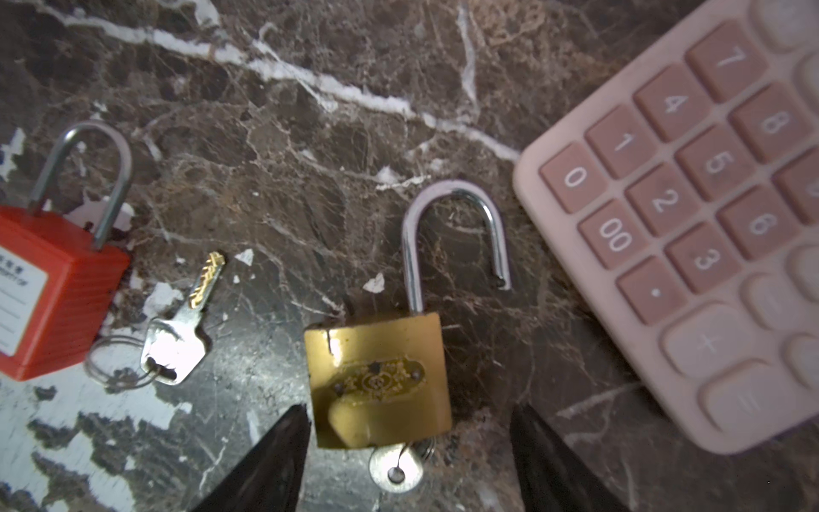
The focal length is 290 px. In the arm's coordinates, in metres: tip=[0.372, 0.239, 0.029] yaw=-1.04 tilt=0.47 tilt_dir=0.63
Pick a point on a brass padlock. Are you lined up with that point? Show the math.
Brass padlock: pixel (379, 391)
Where the gripper would land: (404, 420)
Gap right in the image ≈ -0.008 m
Gap up in the image ≈ 0.010 m
Image right, in the arm's axes = (cos(yaw), sin(yaw)) = (cos(-1.04), sin(-1.04)) = (0.506, -0.862)
Image up, in the arm's axes = (-sin(yaw), cos(yaw)) = (0.862, 0.506)
Move = gap right × image right + gap up × image up = -0.008 × (0.506, -0.862) + 0.010 × (0.862, 0.506) = (0.005, 0.012) m
New position = tip + move = (0.372, 0.239) + (0.005, 0.012) = (0.377, 0.251) m
Length of the move = √(0.005² + 0.012²) = 0.013 m
Lined up (within 0.02 m)? 0.013 < 0.02, so yes
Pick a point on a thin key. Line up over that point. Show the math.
Thin key: pixel (175, 350)
Where the gripper would land: (404, 420)
Gap right in the image ≈ -0.091 m
Gap up in the image ≈ 0.016 m
Image right, in the arm's axes = (cos(yaw), sin(yaw)) = (cos(-1.04), sin(-1.04)) = (0.506, -0.862)
Image up, in the arm's axes = (-sin(yaw), cos(yaw)) = (0.862, 0.506)
Move = gap right × image right + gap up × image up = -0.091 × (0.506, -0.862) + 0.016 × (0.862, 0.506) = (-0.032, 0.087) m
New position = tip + move = (0.372, 0.239) + (-0.032, 0.087) = (0.340, 0.326) m
Length of the move = √((-0.032)² + 0.087²) = 0.093 m
Lined up already (within 0.02 m)? 0.093 ≥ 0.02, so no
